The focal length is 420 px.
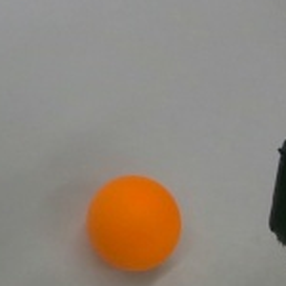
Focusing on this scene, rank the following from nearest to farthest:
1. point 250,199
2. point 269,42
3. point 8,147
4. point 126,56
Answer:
point 8,147, point 250,199, point 126,56, point 269,42

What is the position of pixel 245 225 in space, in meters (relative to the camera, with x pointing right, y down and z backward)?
(0.050, 0.042, -0.222)

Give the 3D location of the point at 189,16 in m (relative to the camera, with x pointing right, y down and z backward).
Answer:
(0.032, -0.090, -0.304)

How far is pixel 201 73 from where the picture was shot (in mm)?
275

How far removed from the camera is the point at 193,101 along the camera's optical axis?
259mm

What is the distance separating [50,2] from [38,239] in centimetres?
16.5

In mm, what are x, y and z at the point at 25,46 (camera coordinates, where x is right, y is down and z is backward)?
(-72, -59, -245)

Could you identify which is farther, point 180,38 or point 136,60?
point 180,38

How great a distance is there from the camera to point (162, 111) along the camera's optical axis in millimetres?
249

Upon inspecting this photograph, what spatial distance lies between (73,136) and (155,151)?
0.046 metres

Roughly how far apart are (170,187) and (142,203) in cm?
5.4

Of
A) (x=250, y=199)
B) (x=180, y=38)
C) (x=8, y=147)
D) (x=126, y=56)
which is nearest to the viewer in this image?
(x=8, y=147)

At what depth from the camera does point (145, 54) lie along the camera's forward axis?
0.271m

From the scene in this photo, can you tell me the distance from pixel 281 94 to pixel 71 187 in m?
0.156

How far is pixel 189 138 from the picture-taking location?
243 millimetres

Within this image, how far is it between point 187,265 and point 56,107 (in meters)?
0.107

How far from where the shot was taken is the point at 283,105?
0.280 m

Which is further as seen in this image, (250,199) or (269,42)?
(269,42)

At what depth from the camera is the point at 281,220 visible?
3.48 inches

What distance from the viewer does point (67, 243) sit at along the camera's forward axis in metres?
0.189

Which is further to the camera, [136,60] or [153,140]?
[136,60]

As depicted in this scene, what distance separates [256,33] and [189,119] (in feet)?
0.341

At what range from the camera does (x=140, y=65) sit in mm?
264
